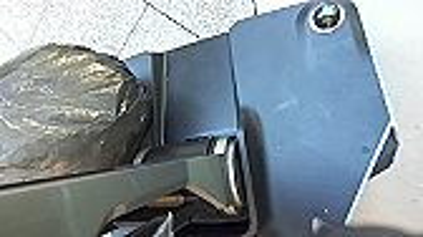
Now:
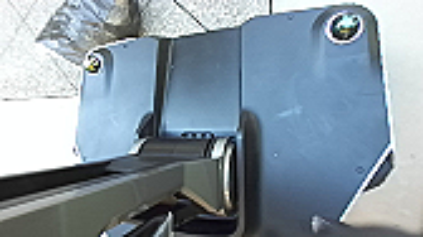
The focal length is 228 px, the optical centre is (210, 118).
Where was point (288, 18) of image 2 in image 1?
[272, 17]
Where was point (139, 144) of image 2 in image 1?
[142, 155]
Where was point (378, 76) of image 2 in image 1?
[368, 58]
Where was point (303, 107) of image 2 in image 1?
[299, 96]
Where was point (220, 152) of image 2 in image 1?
[222, 149]
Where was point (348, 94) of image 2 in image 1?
[341, 79]
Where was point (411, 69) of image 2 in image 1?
[400, 53]
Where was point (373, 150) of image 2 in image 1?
[375, 129]
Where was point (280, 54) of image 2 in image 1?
[269, 50]
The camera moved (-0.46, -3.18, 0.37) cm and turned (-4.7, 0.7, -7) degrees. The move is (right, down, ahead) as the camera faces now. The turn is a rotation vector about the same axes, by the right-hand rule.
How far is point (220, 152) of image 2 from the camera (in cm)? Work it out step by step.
Match in image 1: (222, 149)
Lens distortion: small
Corrected for the turn = (222, 149) rotated by (4.7, -0.7, 7) degrees = (216, 131)
Parallax in y = 131 − 152 = -21 px
Pixels from centre = 131 − 118 = 13 px
Depth = (focal length × move down − pixels from centre × move ahead) / parallax = (228 × (-3.18) − 13 × 0.37) / (-21) = (-725.04 − 4.81) / (-21) = -729.85 / (-21) = 34.8 cm
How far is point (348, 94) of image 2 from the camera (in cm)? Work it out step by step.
Match in image 1: (341, 79)
Lens distortion: small
Corrected for the turn = (341, 79) rotated by (4.7, -0.7, 7) degrees = (344, 76)
Parallax in y = 76 − 94 = -18 px
Pixels from centre = 76 − 118 = -42 px
Depth = (focal length × move down − pixels from centre × move ahead) / parallax = (228 × (-3.18) − (-42) × 0.37) / (-18) = (-725.04 − (-15.54)) / (-18) = -709.5 / (-18) = 39.4 cm
